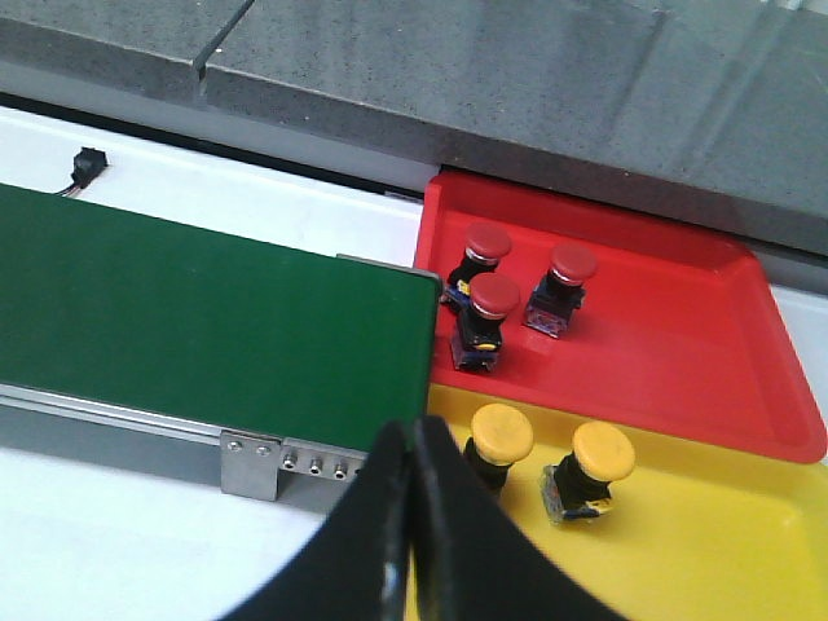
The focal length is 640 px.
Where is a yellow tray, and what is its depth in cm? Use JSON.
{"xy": [714, 533], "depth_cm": 43.6}
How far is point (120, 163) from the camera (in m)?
0.585
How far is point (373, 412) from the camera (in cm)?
37.1
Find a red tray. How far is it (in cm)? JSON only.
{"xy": [677, 348], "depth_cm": 55.4}
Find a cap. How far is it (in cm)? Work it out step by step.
Location: (604, 453)
Opposite edges: (573, 452), (634, 452)
Size in pixels = 634 - 573 = 61 px
Physical size: about 3.7 cm
Depth = focal length * physical size / size in pixels = 640 * 3.7 / 61 = 38.8 cm
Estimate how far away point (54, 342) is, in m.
0.362
